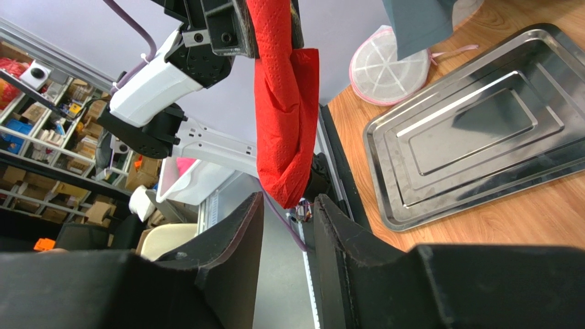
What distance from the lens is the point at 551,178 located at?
0.38 m

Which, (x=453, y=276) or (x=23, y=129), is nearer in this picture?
(x=453, y=276)

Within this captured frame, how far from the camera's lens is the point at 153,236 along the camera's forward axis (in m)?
1.48

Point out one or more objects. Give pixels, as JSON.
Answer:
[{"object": "napkin", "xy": [285, 116]}]

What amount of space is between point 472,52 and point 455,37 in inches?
2.46

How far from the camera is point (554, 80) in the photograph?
1.392 ft

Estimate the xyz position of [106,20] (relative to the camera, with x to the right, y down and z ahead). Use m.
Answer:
(-0.389, -0.304, 0.622)

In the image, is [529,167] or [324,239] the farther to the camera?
[529,167]

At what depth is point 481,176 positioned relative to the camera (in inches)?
17.46

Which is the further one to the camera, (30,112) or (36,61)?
(30,112)

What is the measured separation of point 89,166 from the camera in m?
4.17

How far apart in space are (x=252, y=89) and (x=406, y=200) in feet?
1.69

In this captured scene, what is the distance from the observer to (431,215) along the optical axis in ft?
1.54

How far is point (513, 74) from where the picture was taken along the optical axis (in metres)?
0.47

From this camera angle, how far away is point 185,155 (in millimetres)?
533

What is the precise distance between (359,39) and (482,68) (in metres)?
0.30

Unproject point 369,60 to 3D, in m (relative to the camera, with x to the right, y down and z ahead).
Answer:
(0.169, -0.217, 0.615)

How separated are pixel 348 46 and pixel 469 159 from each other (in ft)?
1.34
